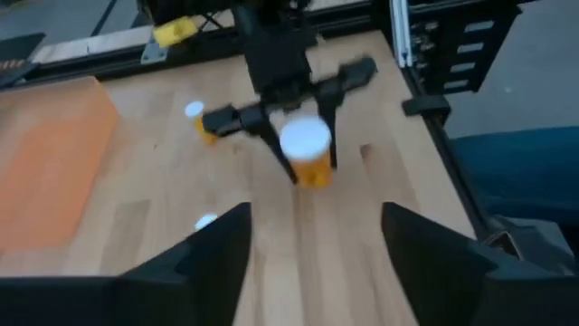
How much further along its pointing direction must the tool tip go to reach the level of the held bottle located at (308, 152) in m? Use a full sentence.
Moving straight along its axis, the tool tip reaches the level of the held bottle located at (308, 152) after 0.141 m.

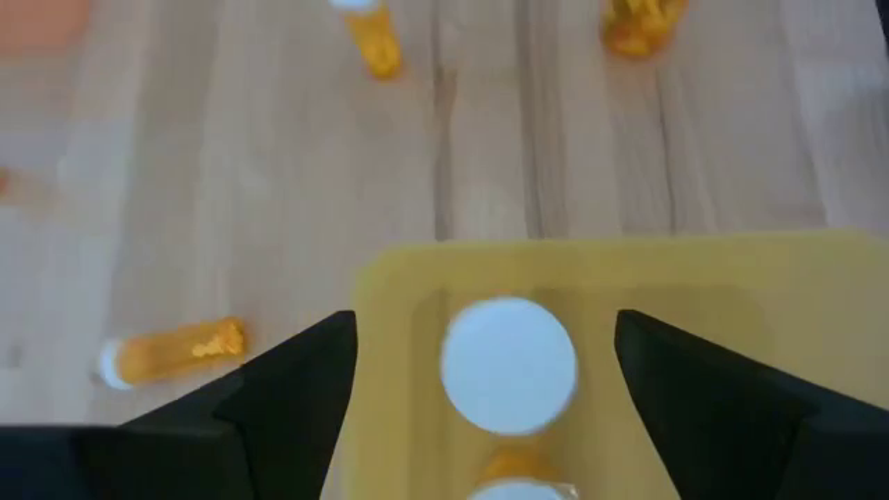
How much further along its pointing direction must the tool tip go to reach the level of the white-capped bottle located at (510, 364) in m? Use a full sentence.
Moving straight along its axis, the tool tip reaches the level of the white-capped bottle located at (510, 364) after 0.032 m.

